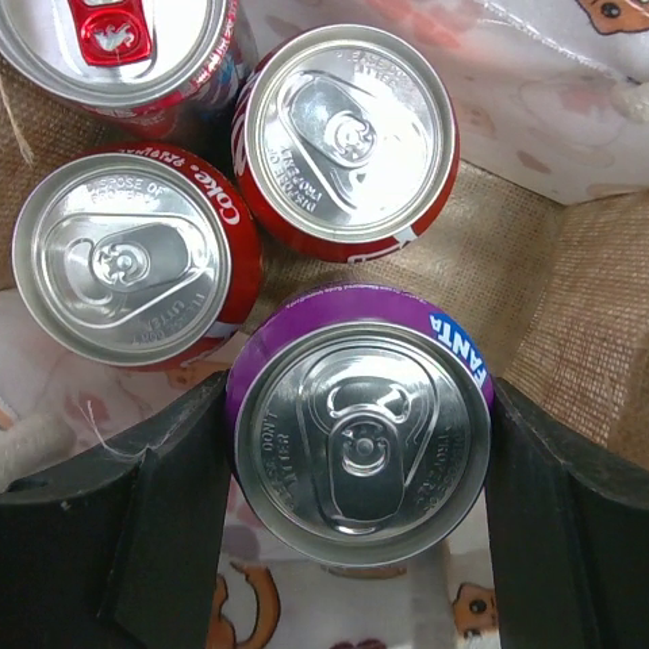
Between the purple beverage can at (358, 392) and the red can at (346, 148), the one that comes first in depth is the purple beverage can.
The red can at (346, 148) has a width of 58 millimeters.
The estimated distance from the purple beverage can at (358, 392) to the red can at (346, 148) is 65 millimeters.
